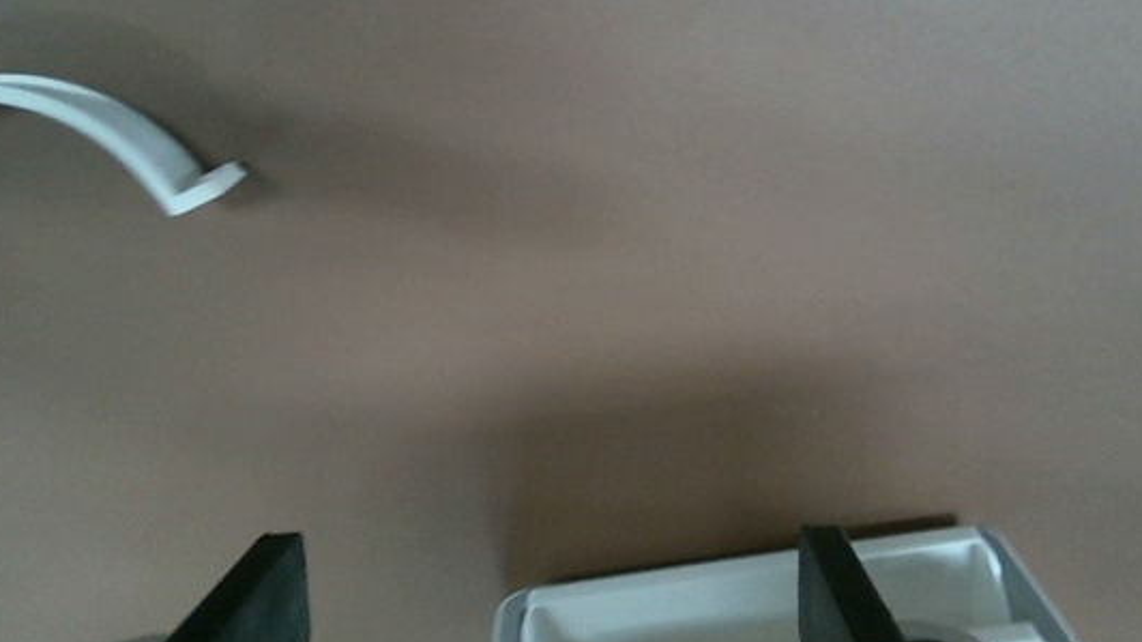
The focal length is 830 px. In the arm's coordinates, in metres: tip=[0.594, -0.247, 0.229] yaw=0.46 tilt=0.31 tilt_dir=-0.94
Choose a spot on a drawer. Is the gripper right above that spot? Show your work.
Drawer: at (776, 632)
Going straight down, the gripper lands at: (556, 172)
Offset right in the image: about 0.106 m
Offset up in the image: about -0.252 m
Image right, in the arm's axes = (cos(yaw), sin(yaw)) = (cos(0.46), sin(0.46)) = (0.896, 0.444)
Image up, in the arm's axes = (-sin(yaw), cos(yaw)) = (-0.444, 0.896)
Move = offset right * image right + offset up * image up = 0.106 * (0.896, 0.444) + (-0.252) * (-0.444, 0.896) = (0.207, -0.179) m
Goal = tip + move = (0.594, -0.247) + (0.207, -0.179) = (0.801, -0.426) m
Distance to move = sqrt(0.207^2 + (-0.179)^2) = 0.274 m
Lined up (within 0.02 m)? 0.274 >= 0.02, so no
